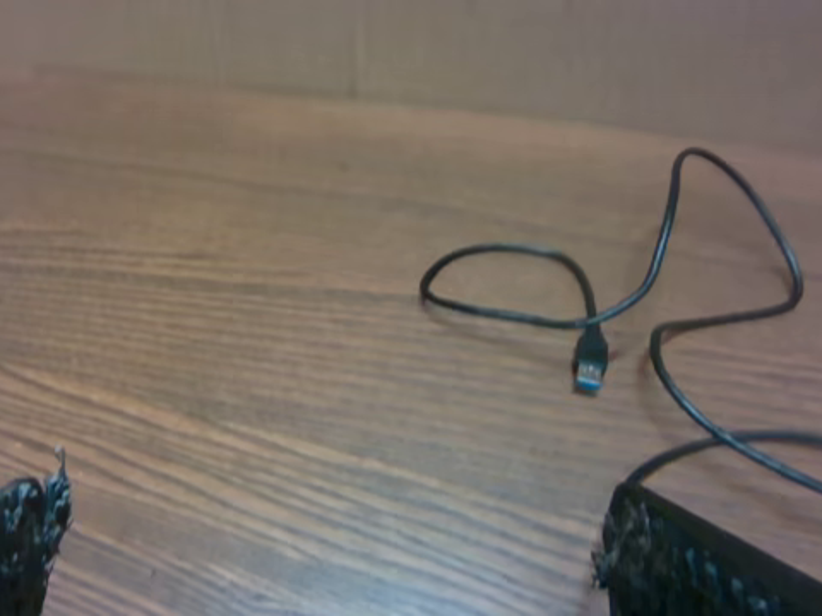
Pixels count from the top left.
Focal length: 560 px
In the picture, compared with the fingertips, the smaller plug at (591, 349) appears higher.
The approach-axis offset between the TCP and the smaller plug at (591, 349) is 19.3 centimeters.
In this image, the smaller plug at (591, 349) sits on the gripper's right.
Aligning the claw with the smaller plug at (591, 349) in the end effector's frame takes 13.7 centimeters right and 7.6 centimeters down.
